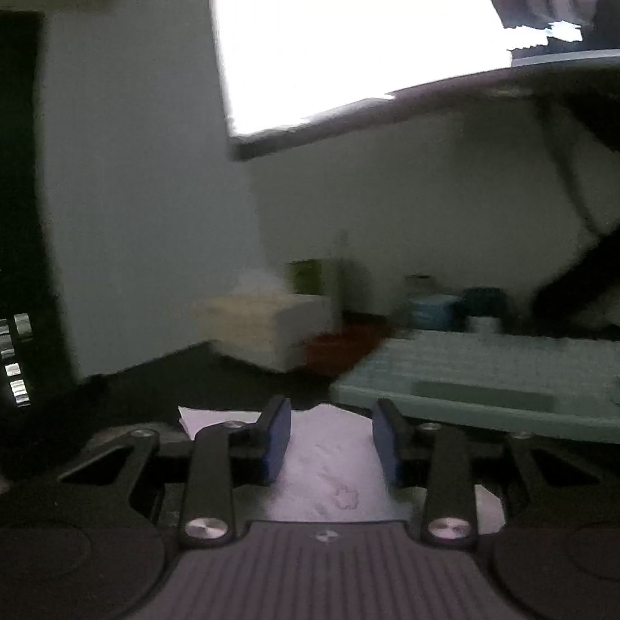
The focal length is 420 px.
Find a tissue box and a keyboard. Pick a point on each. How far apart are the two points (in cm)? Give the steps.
Tissue box: at (267, 329), depth ≈ 47.1 cm
Keyboard: at (615, 392), depth ≈ 26.1 cm
Difference across the image ≈ 29.5 cm
Depth difference = 47.1 - 26.1 = 21.0 cm
Total distance = sqrt(difference across the image^2 + depth difference^2) = sqrt(29.5^2 + 21.0^2) = 36.2 cm
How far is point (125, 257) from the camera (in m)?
1.225
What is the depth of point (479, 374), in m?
0.344
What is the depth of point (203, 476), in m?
0.071
